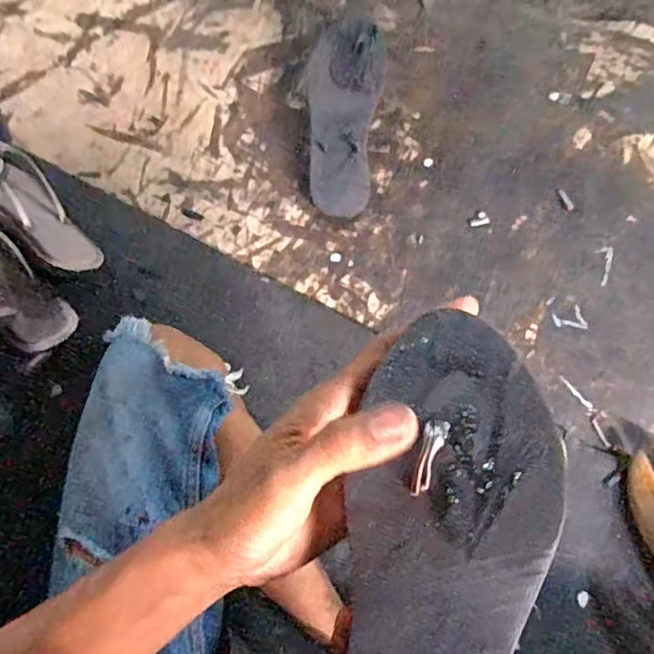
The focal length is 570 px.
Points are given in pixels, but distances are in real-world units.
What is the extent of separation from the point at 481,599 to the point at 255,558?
0.10m

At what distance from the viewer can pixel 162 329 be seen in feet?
1.68

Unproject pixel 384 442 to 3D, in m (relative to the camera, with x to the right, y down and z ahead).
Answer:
(0.024, 0.048, 0.226)

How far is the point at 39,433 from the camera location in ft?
1.95

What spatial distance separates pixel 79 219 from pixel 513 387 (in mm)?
583

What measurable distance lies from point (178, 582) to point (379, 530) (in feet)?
0.34

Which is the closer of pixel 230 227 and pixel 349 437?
pixel 349 437

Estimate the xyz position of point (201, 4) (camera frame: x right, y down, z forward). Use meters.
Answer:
(-0.165, -0.419, 0.825)

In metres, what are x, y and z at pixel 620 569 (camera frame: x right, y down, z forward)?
(0.272, 0.226, 0.497)

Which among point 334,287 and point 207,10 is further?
point 207,10

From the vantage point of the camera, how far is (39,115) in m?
0.77

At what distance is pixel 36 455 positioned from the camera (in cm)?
59.0

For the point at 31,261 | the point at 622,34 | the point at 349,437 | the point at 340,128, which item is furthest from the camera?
the point at 622,34

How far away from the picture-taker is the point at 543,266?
2.134 ft

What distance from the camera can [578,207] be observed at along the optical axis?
0.67 m

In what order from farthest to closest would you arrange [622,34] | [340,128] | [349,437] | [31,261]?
[622,34] > [340,128] > [31,261] > [349,437]

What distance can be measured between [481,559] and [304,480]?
0.263ft

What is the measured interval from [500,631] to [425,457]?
0.08 meters

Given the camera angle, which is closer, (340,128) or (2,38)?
(340,128)

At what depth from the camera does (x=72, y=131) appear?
761 mm

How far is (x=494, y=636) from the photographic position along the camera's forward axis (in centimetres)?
21.6

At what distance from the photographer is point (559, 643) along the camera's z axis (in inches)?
19.33

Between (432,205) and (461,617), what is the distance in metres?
0.54
